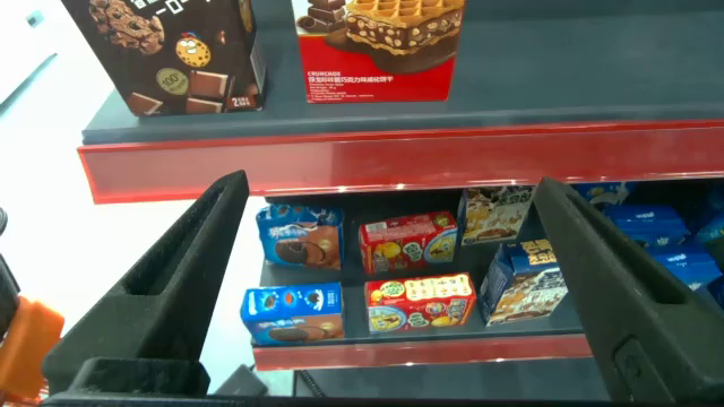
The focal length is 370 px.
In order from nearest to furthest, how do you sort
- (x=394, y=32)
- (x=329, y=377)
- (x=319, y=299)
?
(x=394, y=32) → (x=319, y=299) → (x=329, y=377)

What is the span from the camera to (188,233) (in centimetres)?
9.7

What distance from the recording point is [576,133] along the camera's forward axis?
0.777ft

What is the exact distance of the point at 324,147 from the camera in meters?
0.233

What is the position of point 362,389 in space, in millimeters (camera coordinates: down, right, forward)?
(433, 0, 888)

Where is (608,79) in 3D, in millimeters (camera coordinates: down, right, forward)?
(-92, 172, 258)

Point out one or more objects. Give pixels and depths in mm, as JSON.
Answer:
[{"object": "red box", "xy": [379, 45], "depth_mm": 221}, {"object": "brown box", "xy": [170, 51], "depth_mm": 208}]

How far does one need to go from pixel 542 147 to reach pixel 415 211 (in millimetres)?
403

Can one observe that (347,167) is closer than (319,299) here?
Yes

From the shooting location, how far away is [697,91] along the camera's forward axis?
0.245m

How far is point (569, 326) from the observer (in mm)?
529

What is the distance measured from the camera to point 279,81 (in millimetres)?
261

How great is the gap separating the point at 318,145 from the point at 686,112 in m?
0.236

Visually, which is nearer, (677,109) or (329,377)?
(677,109)

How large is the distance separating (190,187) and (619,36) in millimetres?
346

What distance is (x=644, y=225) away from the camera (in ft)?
1.788

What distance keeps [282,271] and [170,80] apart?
0.444 meters

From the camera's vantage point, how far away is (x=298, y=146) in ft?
0.760
